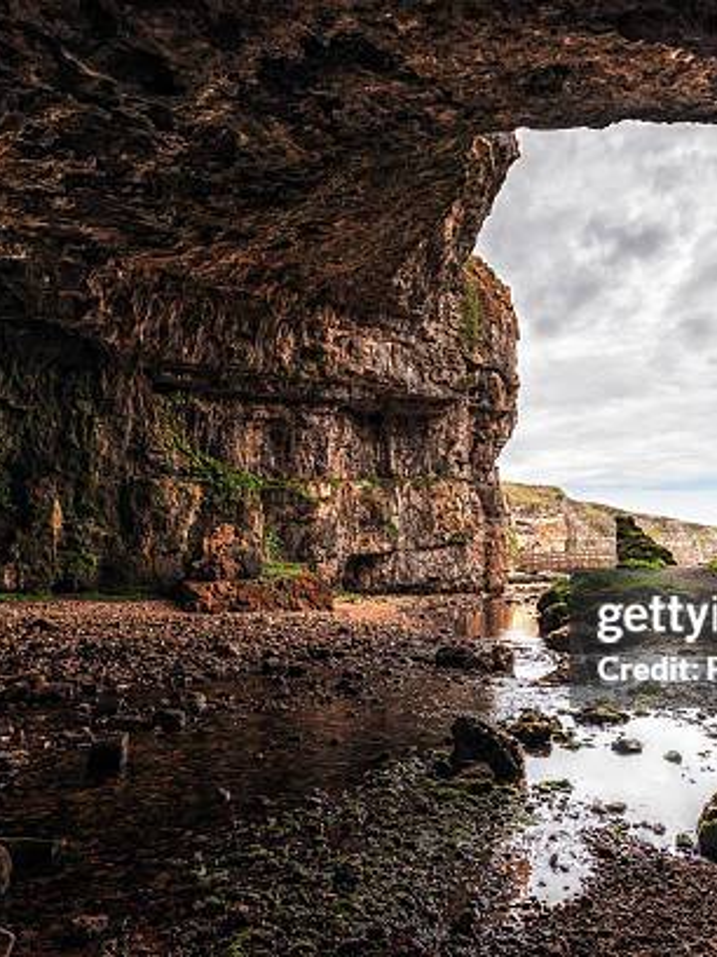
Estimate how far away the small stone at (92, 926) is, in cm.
503.7
